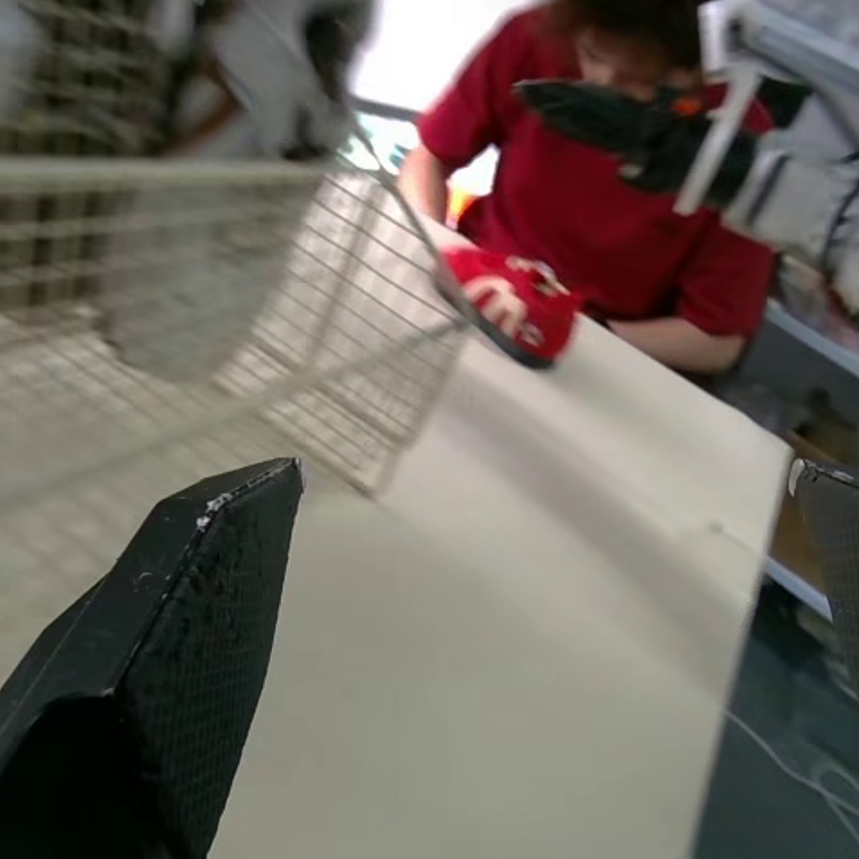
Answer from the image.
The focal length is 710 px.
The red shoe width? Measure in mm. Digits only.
77
